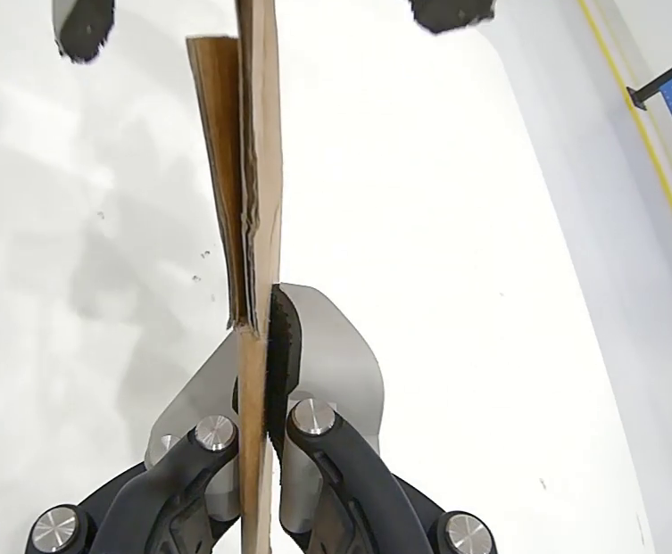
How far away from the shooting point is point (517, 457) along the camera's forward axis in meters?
0.384

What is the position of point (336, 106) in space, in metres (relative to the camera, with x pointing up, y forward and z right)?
(0.159, 0.428, -0.006)

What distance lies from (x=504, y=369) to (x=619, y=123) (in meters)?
2.700

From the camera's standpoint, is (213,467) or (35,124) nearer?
(213,467)

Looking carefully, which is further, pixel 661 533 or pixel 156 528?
pixel 661 533

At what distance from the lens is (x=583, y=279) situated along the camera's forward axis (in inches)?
73.47

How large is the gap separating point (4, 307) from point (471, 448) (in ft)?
1.167

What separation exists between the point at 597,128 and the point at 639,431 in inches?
59.95

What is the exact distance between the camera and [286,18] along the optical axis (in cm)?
44.0

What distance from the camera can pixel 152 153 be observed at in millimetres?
309

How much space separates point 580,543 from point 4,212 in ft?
1.733

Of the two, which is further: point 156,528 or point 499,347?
point 499,347

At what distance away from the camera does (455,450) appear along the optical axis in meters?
0.353

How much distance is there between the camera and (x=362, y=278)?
1.207 ft

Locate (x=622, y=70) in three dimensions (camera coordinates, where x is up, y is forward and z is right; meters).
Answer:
(1.227, 2.828, 1.700)

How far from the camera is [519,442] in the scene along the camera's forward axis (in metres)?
0.391

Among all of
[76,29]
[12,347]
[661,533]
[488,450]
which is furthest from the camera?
[661,533]

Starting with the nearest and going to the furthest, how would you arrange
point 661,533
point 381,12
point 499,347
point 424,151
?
point 499,347
point 424,151
point 381,12
point 661,533

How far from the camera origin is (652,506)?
1609 mm

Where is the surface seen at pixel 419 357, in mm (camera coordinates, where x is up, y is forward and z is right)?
(-71, 368, 64)

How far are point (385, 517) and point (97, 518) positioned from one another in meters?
0.051

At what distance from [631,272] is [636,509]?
1927mm

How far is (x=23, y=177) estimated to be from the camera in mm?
256
